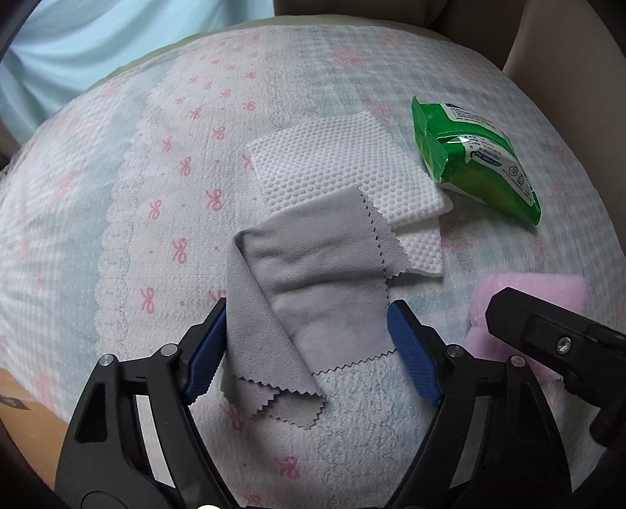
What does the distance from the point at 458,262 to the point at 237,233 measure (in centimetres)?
12.2

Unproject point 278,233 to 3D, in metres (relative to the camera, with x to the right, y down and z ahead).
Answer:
(-0.018, -0.003, 0.121)

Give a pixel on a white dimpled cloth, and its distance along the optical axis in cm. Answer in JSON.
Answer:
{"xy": [337, 164], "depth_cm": 13.6}

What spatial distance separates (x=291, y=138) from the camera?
0.497 ft

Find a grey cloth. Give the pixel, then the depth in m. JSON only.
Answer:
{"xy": [313, 282], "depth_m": 0.114}

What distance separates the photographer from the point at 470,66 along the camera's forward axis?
224 mm

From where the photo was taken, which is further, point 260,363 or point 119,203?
point 119,203

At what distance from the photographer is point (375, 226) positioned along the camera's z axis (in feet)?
0.383

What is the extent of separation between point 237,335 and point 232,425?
5.1 centimetres

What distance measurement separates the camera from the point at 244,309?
101mm

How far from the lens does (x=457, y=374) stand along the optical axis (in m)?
0.059

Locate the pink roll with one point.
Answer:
(540, 282)

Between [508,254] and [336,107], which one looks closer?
[508,254]

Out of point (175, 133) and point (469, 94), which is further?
point (469, 94)

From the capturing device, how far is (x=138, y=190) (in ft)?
0.468

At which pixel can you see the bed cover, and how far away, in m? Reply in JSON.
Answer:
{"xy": [117, 195], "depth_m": 0.142}

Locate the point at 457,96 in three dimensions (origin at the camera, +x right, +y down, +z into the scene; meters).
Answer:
(0.148, -0.148, 0.183)

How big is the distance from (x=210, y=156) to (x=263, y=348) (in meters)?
0.129

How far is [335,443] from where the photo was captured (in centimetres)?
8.4

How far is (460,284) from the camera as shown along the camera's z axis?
113 mm

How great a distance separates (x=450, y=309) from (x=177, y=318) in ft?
0.476
